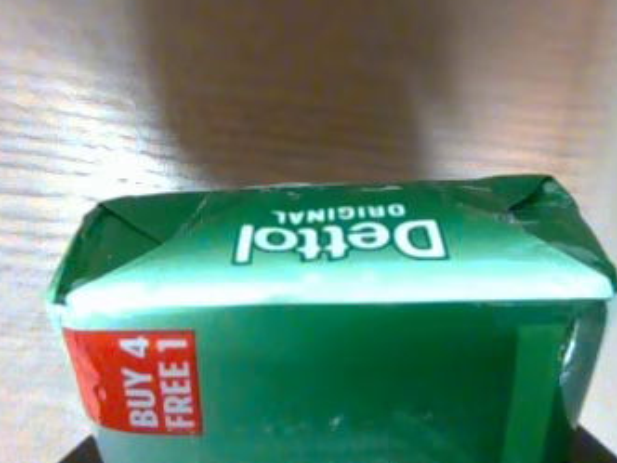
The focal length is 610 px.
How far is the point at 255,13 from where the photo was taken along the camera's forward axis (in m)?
0.117

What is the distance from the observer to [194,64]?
0.394 feet

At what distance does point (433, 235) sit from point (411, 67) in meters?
0.073

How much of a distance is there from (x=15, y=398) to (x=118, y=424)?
0.111 meters

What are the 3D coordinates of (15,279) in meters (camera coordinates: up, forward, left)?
(-0.011, 0.140, 0.067)

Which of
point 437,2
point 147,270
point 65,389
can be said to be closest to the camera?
point 147,270

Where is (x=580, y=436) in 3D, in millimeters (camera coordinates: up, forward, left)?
(-24, 73, -33)

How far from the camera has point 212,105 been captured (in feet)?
0.409

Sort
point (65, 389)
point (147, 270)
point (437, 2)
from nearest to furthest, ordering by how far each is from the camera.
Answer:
point (147, 270), point (437, 2), point (65, 389)

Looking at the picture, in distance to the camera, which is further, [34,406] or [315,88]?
[34,406]

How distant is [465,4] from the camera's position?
0.119 m

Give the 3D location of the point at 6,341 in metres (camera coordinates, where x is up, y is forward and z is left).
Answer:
(-0.026, 0.148, 0.073)

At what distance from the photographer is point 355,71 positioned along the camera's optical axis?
4.87 inches

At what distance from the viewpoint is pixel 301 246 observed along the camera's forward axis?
6.0 centimetres

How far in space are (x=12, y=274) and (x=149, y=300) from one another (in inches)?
3.88

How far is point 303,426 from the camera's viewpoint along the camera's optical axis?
6.2cm

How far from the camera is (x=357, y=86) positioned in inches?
4.93

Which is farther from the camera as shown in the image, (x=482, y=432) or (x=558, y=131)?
(x=558, y=131)

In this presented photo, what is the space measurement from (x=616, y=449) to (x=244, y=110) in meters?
0.153

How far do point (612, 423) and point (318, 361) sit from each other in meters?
0.156

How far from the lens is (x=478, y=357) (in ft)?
0.189

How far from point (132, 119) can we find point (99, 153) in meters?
0.011
